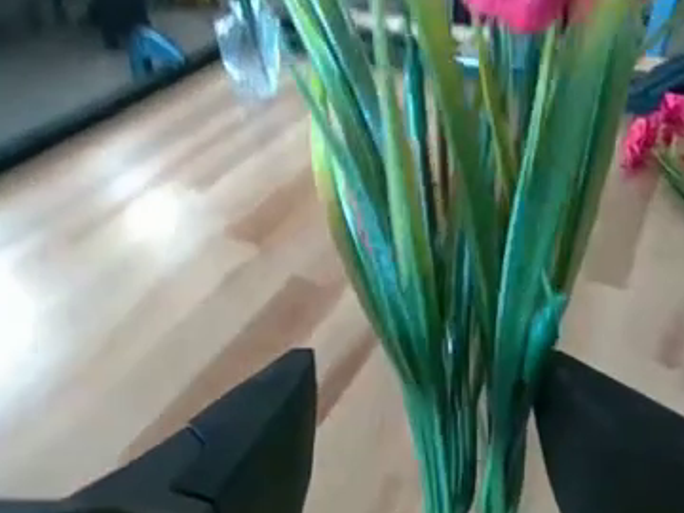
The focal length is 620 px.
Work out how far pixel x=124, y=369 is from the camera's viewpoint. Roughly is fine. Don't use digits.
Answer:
thirty-nine centimetres
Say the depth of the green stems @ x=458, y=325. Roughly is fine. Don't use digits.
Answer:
ten centimetres
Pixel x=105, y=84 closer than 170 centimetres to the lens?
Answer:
no
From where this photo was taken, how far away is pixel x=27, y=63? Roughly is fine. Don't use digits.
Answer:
three hundred forty centimetres
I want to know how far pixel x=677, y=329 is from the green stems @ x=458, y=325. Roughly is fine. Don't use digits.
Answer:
thirty-six centimetres
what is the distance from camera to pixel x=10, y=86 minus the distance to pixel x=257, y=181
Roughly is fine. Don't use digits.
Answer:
two hundred sixty centimetres
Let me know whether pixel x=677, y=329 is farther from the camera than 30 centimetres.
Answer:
yes
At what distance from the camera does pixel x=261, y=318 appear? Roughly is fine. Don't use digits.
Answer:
forty-two centimetres
